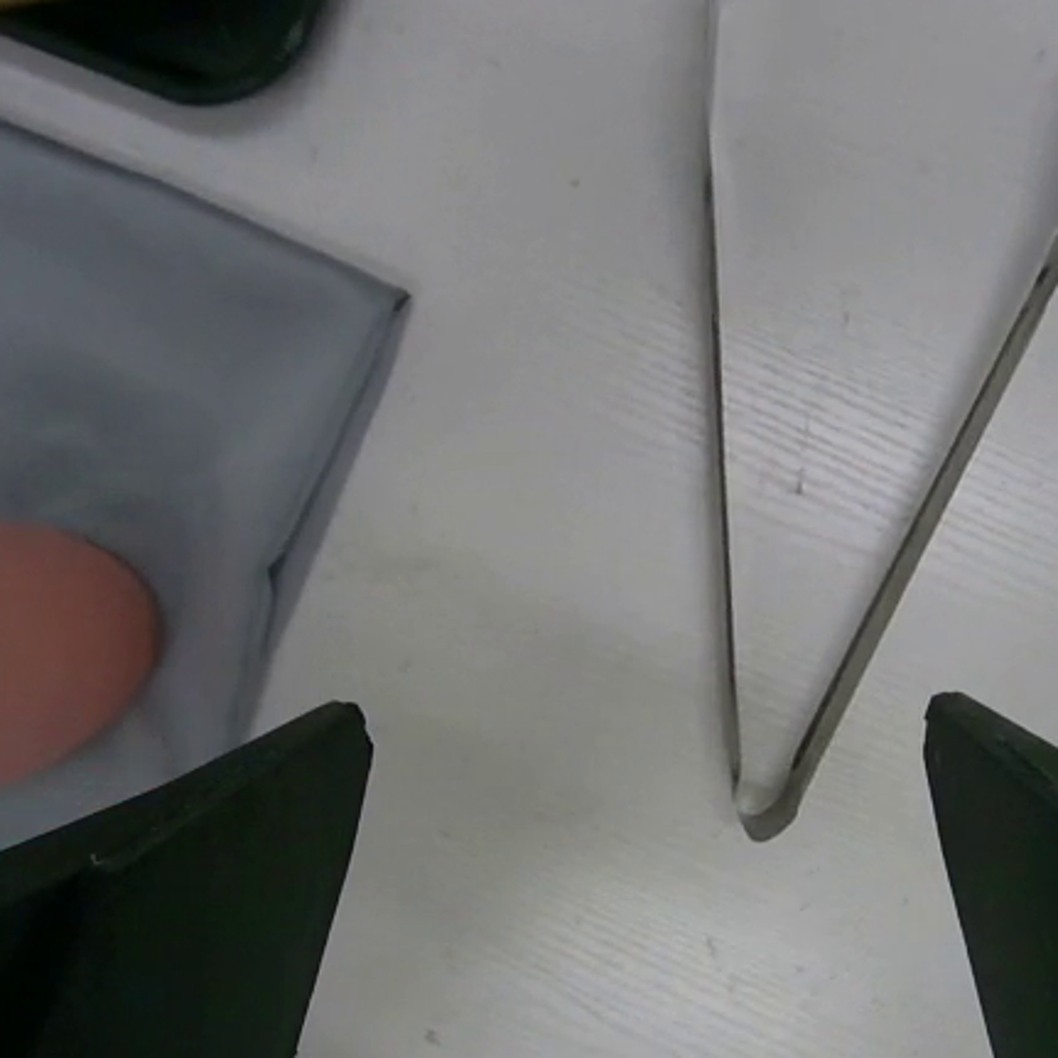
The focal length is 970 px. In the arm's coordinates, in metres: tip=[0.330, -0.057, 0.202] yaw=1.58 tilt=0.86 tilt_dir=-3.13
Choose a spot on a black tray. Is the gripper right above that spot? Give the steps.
Black tray: at (190, 50)
Going straight down, the gripper lands at: (667, 644)
Error right in the picture ≈ -0.152 m
Error up in the picture ≈ 0.196 m
Picture right, in the arm's axes = (cos(yaw), sin(yaw)) = (cos(1.58), sin(1.58)) = (-0.009, 1.000)
Picture up, in the arm's axes = (-sin(yaw), cos(yaw)) = (-1.000, -0.009)
Move = error right × picture right + error up × picture up = -0.152 × (-0.009, 1.000) + 0.196 × (-1.000, -0.009) = (-0.195, -0.154) m
Target = tip + move = (0.330, -0.057) + (-0.195, -0.154) = (0.135, -0.211) m
Distance to move = √((-0.195)² + (-0.154)²) = 0.248 m
Lined up (within 0.02 m)? 0.248 ≥ 0.02, so no
